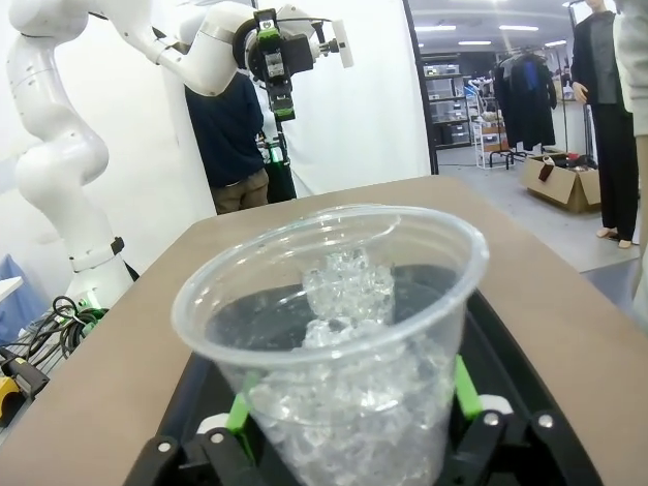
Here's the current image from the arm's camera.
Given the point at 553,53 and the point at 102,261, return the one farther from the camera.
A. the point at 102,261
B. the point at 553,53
B
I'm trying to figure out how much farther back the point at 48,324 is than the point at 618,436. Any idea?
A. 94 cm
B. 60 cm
B
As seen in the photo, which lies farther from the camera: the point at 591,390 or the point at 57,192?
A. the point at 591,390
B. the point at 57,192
B
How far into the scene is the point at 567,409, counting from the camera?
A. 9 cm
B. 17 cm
B
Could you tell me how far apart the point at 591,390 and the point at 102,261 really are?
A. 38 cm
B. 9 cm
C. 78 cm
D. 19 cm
C
